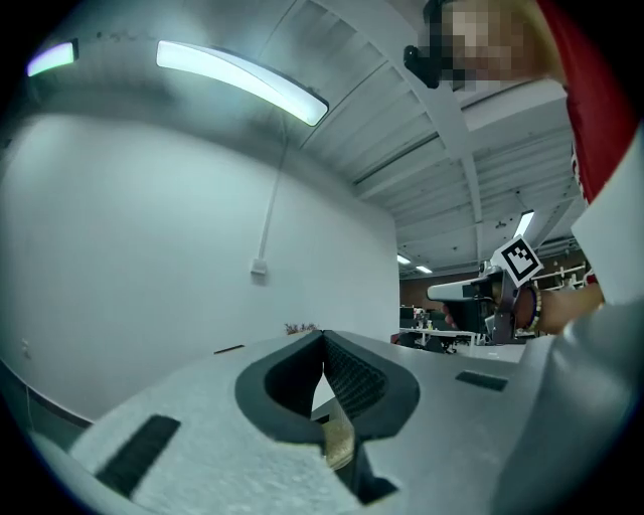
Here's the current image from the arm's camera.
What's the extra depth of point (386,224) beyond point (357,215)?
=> Relative to the camera, point (386,224) is deeper than point (357,215) by 0.44 m.
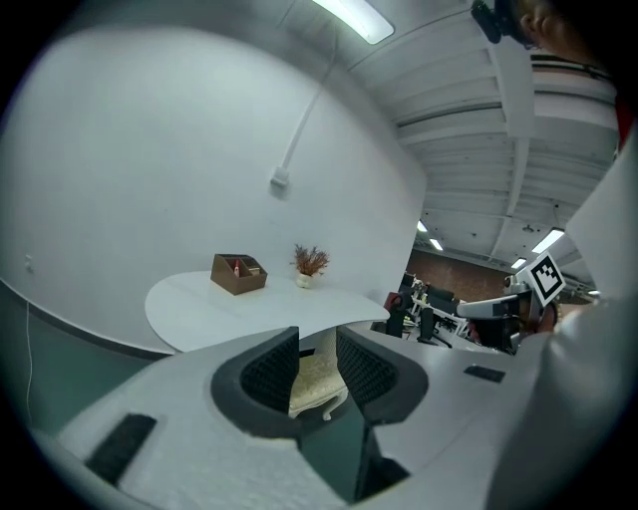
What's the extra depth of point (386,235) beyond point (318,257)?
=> Relative to the camera, point (386,235) is deeper than point (318,257) by 0.59 m.
